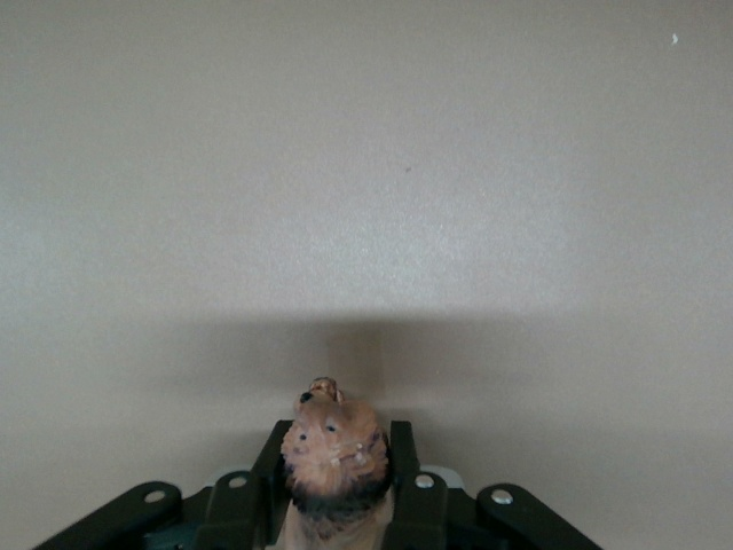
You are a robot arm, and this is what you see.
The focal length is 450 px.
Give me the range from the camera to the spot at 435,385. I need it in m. 0.187 metres.
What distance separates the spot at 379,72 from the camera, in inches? 7.5 inches or so.
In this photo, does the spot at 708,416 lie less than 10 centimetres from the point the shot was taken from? No
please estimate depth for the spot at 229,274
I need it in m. The camera is 0.190 metres from the spot at 229,274.
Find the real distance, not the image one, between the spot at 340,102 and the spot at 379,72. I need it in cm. 2.1 centimetres
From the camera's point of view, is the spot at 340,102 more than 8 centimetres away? Yes
